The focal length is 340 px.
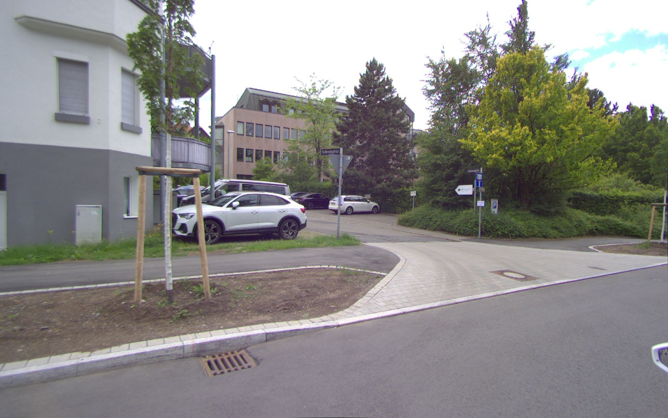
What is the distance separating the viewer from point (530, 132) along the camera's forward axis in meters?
17.8

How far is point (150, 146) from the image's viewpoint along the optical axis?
11746 mm

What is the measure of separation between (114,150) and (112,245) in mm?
2546

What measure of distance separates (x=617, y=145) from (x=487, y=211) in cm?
3133

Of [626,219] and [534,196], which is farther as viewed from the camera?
[626,219]

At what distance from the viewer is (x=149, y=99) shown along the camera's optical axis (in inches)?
173

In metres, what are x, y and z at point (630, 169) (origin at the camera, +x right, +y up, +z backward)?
(29.36, 3.98, -34.16)

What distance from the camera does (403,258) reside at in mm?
8465

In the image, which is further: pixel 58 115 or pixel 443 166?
pixel 443 166

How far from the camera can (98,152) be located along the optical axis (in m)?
8.87

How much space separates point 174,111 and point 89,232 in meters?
5.95

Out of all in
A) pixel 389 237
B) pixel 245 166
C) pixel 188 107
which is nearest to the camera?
pixel 188 107

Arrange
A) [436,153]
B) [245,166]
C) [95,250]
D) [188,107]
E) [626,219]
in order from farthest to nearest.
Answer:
[245,166] → [626,219] → [436,153] → [95,250] → [188,107]

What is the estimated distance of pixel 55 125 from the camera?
8.52 metres

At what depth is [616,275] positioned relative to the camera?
818cm

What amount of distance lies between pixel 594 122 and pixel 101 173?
66.3 feet

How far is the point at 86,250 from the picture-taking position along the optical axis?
791cm

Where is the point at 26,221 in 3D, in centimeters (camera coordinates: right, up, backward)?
(-752, -24, -831)

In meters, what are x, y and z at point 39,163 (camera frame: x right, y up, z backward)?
(-7.24, 1.12, -8.35)

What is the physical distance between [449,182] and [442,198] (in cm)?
107

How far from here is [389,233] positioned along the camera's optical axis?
47.6 feet

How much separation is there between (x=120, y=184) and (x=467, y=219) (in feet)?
46.5
